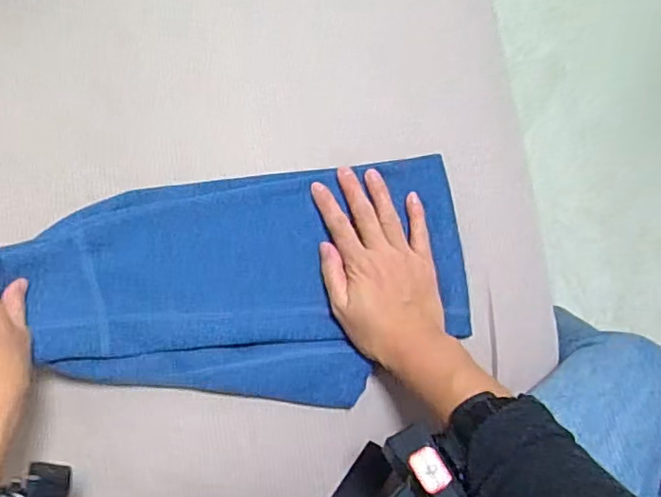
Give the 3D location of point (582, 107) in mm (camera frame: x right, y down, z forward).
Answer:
(443, -248, 1071)

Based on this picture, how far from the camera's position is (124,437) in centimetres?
45.8

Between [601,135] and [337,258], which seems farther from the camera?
[601,135]

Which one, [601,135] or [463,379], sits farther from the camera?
[601,135]

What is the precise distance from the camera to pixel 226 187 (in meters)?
0.489

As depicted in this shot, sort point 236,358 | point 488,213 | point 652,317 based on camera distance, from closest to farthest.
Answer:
point 236,358
point 488,213
point 652,317

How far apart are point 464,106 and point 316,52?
14.6cm

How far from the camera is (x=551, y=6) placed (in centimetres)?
110.8

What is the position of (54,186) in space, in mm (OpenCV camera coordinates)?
(-274, -62, 547)

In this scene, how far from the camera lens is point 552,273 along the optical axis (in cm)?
107.5

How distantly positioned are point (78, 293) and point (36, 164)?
17.8cm

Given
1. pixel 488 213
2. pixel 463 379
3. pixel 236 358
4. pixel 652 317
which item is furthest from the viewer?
pixel 652 317

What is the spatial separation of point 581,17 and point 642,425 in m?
0.863

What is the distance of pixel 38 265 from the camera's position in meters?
0.437

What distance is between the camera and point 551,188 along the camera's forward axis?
1.073 meters

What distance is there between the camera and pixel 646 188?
1044mm

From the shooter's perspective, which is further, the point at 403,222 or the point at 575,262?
the point at 575,262

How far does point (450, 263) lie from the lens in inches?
19.87

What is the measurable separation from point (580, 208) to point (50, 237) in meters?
0.909

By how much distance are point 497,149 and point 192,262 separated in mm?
292

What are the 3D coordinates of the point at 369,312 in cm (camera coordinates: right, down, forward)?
(3.0, 5.2, 46.6)

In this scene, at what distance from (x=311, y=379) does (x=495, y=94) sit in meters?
0.305

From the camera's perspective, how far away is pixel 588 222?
1063 millimetres
